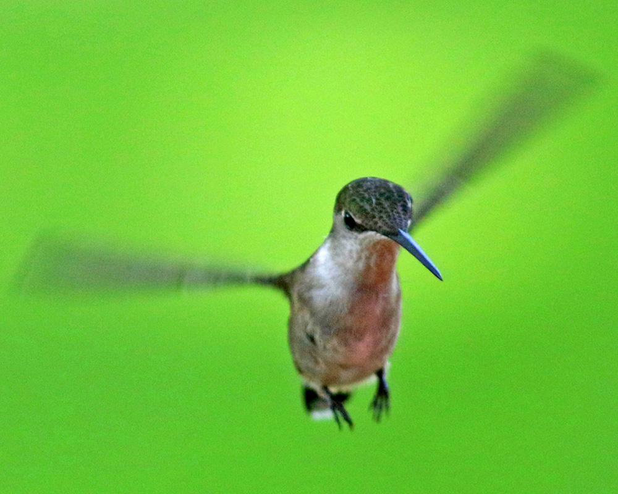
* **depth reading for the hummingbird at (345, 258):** 193 mm
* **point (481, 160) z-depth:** 196 mm
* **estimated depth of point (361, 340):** 208 mm
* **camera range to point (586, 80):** 201 mm
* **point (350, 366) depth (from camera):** 216 mm
